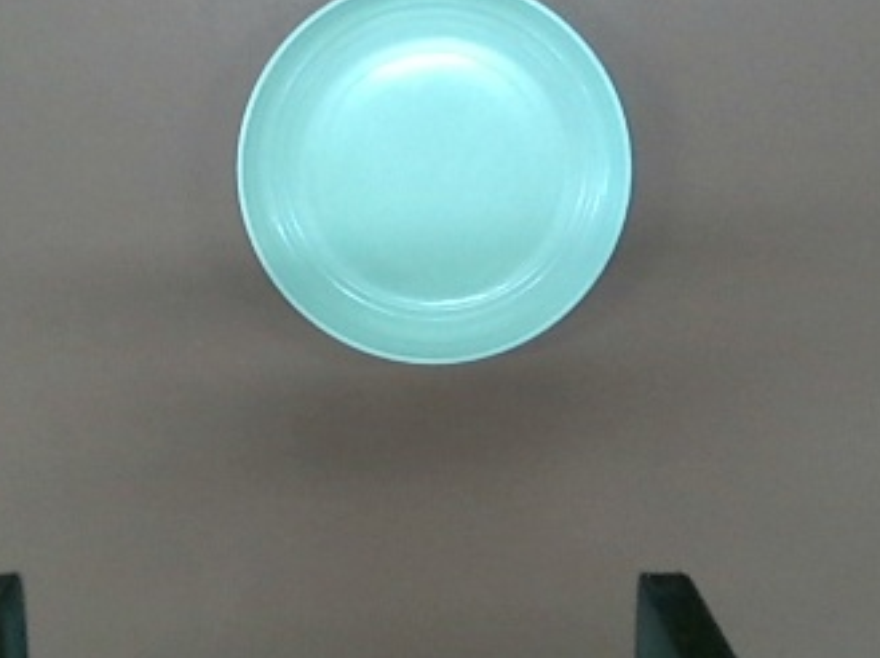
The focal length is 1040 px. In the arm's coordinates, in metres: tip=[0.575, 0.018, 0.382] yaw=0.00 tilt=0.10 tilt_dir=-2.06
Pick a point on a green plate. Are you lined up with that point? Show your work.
Green plate: at (434, 164)
Where the gripper would land: (413, 196)
Error right in the picture ≈ 0.011 m
Error up in the picture ≈ 0.017 m
Picture right, in the arm's axes = (cos(yaw), sin(yaw)) = (cos(0.00), sin(0.00)) = (1.000, 0.000)
Picture up, in the arm's axes = (-sin(yaw), cos(yaw)) = (0.000, 1.000)
Move = error right * picture right + error up * picture up = 0.011 * (1.000, 0.000) + 0.017 * (0.000, 1.000) = (0.011, 0.017) m
Goal = tip + move = (0.575, 0.018) + (0.011, 0.017) = (0.586, 0.035) m
Length of the move = sqrt(0.011^2 + 0.017^2) = 0.02025 m
Lined up (within 0.02 m)? 0.02025 >= 0.02, so no
